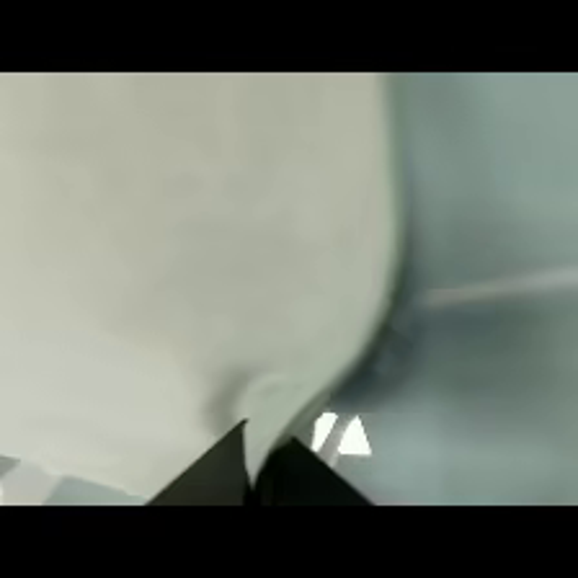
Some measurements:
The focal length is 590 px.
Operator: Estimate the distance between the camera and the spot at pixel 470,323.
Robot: 14.4 cm
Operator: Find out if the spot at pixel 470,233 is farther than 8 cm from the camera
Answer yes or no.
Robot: yes
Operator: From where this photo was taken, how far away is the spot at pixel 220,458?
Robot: 15.7 cm
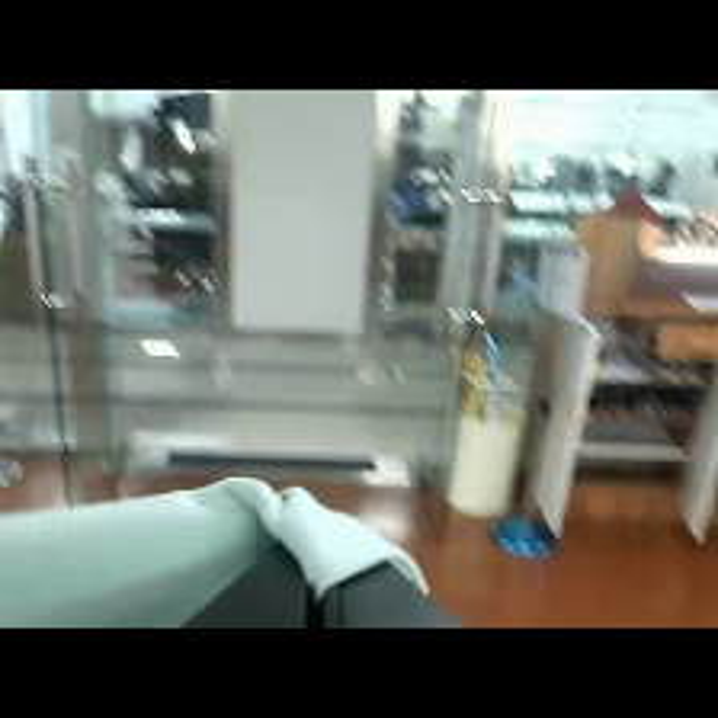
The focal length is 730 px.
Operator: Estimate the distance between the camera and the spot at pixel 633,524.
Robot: 144.4 cm
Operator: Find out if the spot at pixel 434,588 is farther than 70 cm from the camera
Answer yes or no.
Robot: yes
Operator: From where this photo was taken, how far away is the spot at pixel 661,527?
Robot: 143.5 cm
